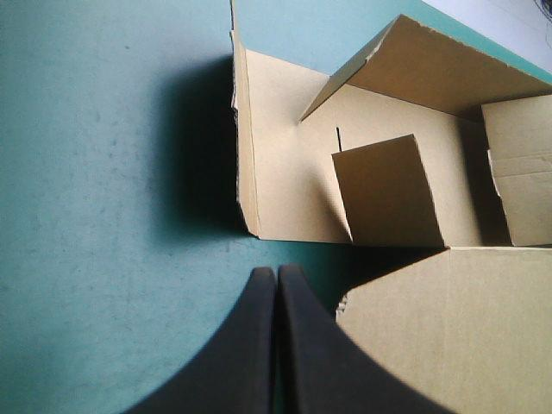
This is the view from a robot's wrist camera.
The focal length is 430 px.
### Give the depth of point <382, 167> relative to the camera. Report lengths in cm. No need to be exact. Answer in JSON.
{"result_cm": 33}

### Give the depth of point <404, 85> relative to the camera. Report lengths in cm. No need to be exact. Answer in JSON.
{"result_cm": 46}

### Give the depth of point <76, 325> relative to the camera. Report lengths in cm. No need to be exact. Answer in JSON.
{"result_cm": 26}

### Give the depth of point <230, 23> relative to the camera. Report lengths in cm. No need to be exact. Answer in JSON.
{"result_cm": 42}

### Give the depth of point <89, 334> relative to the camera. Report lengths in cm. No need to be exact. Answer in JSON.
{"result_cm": 27}

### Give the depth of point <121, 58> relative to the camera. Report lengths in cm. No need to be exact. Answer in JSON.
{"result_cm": 34}

